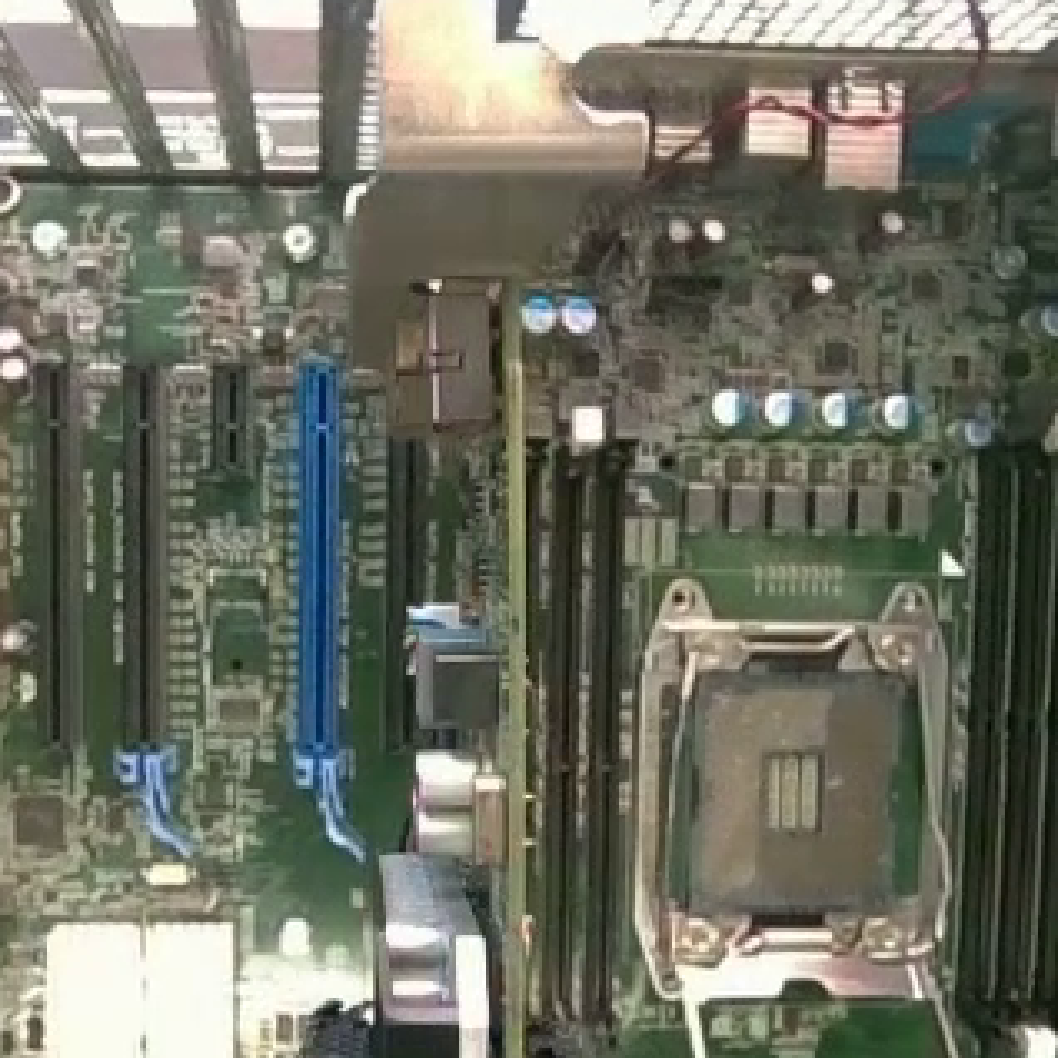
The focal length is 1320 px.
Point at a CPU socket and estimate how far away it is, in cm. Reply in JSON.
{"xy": [790, 783], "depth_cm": 32.0}
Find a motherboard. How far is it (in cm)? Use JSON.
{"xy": [840, 474], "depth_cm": 31.5}
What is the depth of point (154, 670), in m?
0.304
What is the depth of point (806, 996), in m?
0.321
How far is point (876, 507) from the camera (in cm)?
31.1
